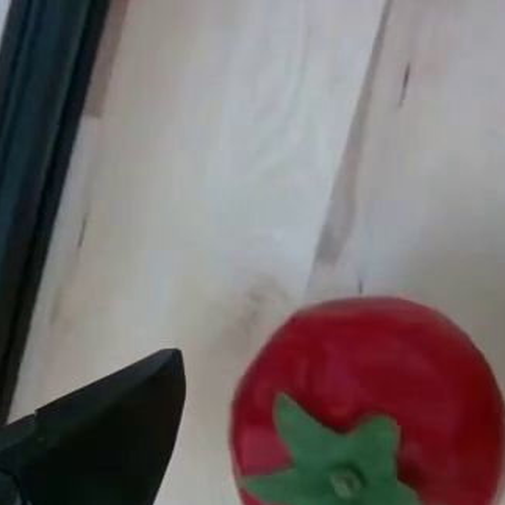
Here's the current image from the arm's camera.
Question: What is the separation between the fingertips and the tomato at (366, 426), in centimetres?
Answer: 1.2cm

